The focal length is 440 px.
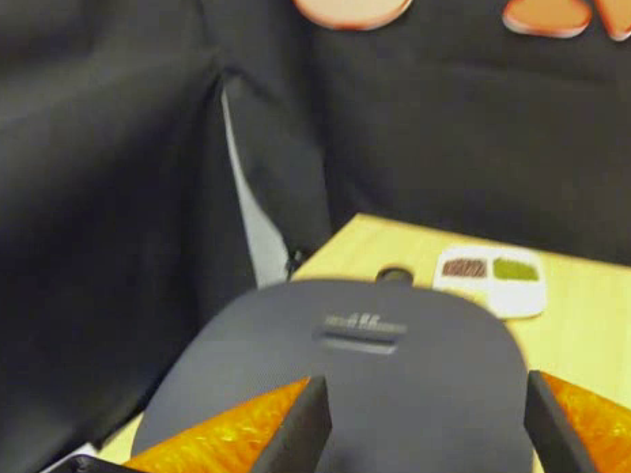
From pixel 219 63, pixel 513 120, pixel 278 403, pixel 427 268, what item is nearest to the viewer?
pixel 278 403

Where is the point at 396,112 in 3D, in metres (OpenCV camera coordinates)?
(0.130, -0.236, 0.689)

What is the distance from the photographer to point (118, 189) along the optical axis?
78.3 cm

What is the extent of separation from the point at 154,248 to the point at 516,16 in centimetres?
84.3

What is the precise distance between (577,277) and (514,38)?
41.9 centimetres

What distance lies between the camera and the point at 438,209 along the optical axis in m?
0.747

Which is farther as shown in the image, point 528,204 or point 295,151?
point 295,151

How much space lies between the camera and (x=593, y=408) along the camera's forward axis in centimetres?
10.5

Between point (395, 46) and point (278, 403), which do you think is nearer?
point (278, 403)

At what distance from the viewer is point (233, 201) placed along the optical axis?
108.9 centimetres

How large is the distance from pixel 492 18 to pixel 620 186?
0.338 metres

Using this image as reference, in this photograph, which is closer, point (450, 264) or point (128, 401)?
point (450, 264)

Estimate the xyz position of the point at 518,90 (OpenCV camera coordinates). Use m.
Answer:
(0.282, -0.238, 0.536)

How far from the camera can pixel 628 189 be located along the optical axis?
502 millimetres

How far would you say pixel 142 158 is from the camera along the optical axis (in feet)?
2.648

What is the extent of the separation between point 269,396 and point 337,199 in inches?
32.23

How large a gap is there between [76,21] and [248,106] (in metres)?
0.451

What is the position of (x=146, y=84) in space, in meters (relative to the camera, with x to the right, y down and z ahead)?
(-0.347, -0.318, 0.760)

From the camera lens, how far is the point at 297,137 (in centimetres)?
93.0

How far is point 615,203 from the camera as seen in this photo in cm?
52.8

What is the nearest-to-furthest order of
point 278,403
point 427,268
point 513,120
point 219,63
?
point 278,403 → point 513,120 → point 427,268 → point 219,63

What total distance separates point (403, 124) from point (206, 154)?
476 mm

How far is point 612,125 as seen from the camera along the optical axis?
473mm
